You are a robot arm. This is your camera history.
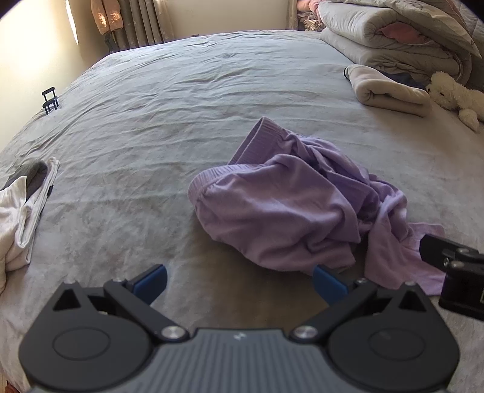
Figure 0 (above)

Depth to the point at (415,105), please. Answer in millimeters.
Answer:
326
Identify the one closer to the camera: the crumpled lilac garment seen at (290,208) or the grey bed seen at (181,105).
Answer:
crumpled lilac garment
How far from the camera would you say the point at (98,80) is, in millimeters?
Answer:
755
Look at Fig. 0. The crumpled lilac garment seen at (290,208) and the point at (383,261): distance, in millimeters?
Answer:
100
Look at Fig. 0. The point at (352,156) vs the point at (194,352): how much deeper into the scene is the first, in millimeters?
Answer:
227
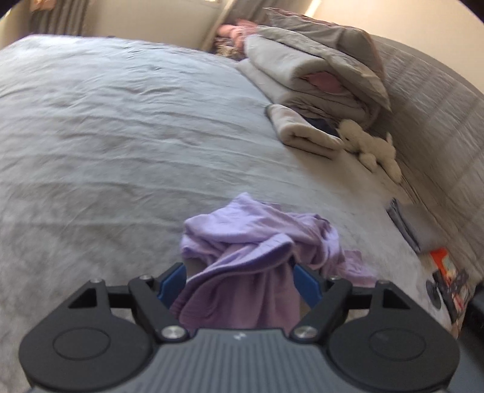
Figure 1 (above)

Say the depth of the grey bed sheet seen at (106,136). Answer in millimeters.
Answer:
285
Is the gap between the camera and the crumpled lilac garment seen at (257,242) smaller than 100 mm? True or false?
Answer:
false
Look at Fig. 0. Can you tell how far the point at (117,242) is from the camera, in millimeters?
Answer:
225
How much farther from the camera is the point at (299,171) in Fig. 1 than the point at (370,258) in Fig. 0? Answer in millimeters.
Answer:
273
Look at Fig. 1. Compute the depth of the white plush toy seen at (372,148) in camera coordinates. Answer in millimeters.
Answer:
667
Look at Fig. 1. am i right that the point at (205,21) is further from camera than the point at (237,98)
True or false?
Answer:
true
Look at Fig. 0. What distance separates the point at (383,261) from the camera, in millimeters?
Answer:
166
